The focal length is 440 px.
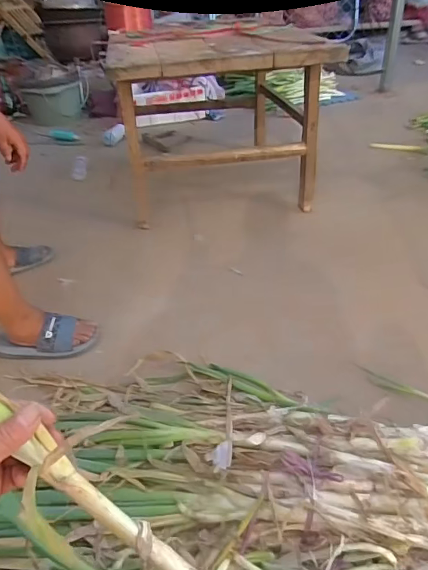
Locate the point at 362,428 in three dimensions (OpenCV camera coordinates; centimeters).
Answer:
(25.2, 24.4, 74.0)

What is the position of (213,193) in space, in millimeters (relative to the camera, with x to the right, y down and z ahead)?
(-4, -369, 1769)

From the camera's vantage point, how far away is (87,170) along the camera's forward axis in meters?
2.068

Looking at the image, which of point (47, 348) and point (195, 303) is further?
point (195, 303)

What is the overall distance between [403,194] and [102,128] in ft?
5.587

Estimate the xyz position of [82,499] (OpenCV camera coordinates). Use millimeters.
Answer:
(-100, 162, 330)

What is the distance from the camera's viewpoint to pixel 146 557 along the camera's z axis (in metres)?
0.334

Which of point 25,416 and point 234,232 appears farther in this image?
point 234,232

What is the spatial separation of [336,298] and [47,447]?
3.184 ft

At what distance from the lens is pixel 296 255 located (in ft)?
4.584

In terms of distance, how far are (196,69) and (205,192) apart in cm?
64.0

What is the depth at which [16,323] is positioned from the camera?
1005 millimetres

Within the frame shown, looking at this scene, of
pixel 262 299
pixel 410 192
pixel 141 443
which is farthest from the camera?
pixel 410 192

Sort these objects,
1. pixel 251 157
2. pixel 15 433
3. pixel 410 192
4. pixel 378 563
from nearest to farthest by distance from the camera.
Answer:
1. pixel 15 433
2. pixel 378 563
3. pixel 251 157
4. pixel 410 192

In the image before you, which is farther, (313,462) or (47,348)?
(47,348)

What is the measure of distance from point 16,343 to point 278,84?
7.422ft

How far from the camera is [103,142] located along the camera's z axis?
88.45 inches

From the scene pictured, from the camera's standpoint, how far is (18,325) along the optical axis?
1012mm

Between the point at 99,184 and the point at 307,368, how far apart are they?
1.364 metres

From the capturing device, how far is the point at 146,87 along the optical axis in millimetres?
2637

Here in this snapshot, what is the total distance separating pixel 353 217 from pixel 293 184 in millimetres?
293

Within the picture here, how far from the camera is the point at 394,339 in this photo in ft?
3.370

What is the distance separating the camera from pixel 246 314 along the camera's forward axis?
3.953 ft
